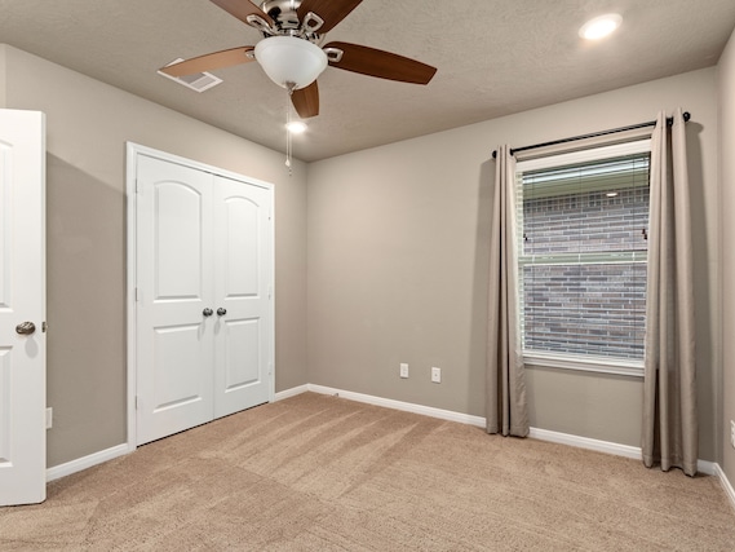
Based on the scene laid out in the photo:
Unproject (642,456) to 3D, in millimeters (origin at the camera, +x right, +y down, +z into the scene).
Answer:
(1773, 1169, 2821)

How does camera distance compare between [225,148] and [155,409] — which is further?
[225,148]

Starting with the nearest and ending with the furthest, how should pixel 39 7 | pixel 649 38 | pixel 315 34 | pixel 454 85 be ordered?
pixel 315 34
pixel 39 7
pixel 649 38
pixel 454 85

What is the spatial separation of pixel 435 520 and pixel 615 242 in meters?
2.22

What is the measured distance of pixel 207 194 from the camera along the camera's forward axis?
11.5 feet

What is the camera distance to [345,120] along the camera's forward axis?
347 cm

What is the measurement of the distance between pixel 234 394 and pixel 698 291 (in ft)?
11.6

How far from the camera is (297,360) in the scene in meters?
4.50

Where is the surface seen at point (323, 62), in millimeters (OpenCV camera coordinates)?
(-172, -828, 1646)

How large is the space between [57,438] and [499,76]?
359cm

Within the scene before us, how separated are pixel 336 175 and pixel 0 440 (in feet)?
11.1

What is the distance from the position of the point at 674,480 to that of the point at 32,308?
3786 millimetres

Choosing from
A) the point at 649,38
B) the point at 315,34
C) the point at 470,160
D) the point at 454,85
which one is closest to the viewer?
the point at 315,34

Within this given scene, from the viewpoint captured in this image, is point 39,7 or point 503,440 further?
point 503,440

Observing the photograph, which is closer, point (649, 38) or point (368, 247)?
point (649, 38)

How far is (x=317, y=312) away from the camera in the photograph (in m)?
4.57

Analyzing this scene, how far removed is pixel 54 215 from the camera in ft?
8.25

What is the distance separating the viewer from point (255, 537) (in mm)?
1969

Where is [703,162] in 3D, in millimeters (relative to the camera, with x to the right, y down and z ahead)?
(2083, -706, 2731)

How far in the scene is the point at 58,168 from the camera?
2.54 m

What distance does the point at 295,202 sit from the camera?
4495 mm

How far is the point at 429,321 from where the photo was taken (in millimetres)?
3861

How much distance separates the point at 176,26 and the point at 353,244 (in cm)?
250
